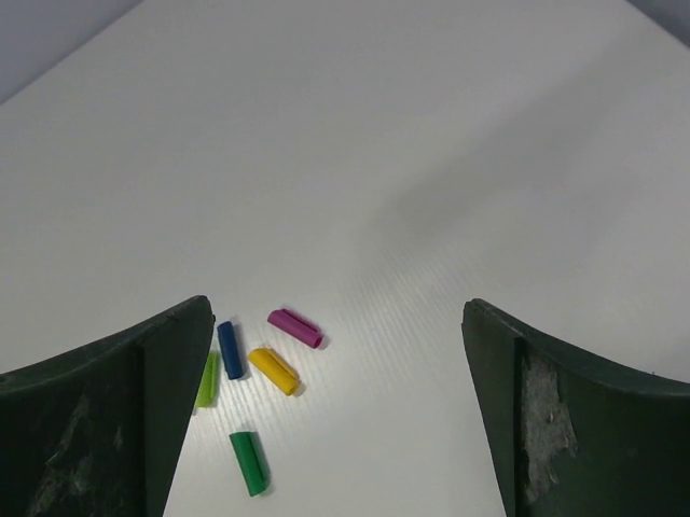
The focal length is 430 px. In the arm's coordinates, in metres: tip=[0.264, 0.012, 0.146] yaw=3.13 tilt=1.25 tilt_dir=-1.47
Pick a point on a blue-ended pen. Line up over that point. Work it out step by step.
Blue-ended pen: at (233, 363)
Spot straight below the gripper: (420, 350)
Gap right in the image ≈ -0.133 m
Gap up in the image ≈ -0.006 m
Image right, in the arm's axes = (cos(yaw), sin(yaw)) = (cos(3.13), sin(3.13)) = (-1.000, 0.012)
Image up, in the arm's axes = (-sin(yaw), cos(yaw)) = (-0.012, -1.000)
Move = gap right · image right + gap up · image up = -0.133 · (-1.000, 0.012) + (-0.006) · (-0.012, -1.000) = (0.133, 0.004) m
Goal = tip + move = (0.264, 0.012) + (0.133, 0.004) = (0.397, 0.016) m
Length of the move = √(0.133² + 0.004²) = 0.133 m
Lined up before the move (within 0.02 m)? 0.133 ≥ 0.02, so no
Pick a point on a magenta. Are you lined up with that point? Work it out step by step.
Magenta: at (284, 318)
Spot straight below the gripper: (420, 350)
Gap right in the image ≈ -0.093 m
Gap up in the image ≈ 0.025 m
Image right, in the arm's axes = (cos(yaw), sin(yaw)) = (cos(3.13), sin(3.13)) = (-1.000, 0.012)
Image up, in the arm's axes = (-sin(yaw), cos(yaw)) = (-0.012, -1.000)
Move = gap right · image right + gap up · image up = -0.093 · (-1.000, 0.012) + 0.025 · (-0.012, -1.000) = (0.093, -0.026) m
Goal = tip + move = (0.264, 0.012) + (0.093, -0.026) = (0.357, -0.014) m
Length of the move = √(0.093² + (-0.026)²) = 0.097 m
Lined up (within 0.02 m)? 0.097 ≥ 0.02, so no
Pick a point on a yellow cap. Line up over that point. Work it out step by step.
Yellow cap: at (272, 365)
Spot straight below the gripper: (420, 350)
Gap right in the image ≈ -0.103 m
Gap up in the image ≈ -0.007 m
Image right, in the arm's axes = (cos(yaw), sin(yaw)) = (cos(3.13), sin(3.13)) = (-1.000, 0.012)
Image up, in the arm's axes = (-sin(yaw), cos(yaw)) = (-0.012, -1.000)
Move = gap right · image right + gap up · image up = -0.103 · (-1.000, 0.012) + (-0.007) · (-0.012, -1.000) = (0.103, 0.006) m
Goal = tip + move = (0.264, 0.012) + (0.103, 0.006) = (0.367, 0.018) m
Length of the move = √(0.103² + 0.006²) = 0.103 m
Lined up before the move (within 0.02 m)? 0.103 ≥ 0.02, so no
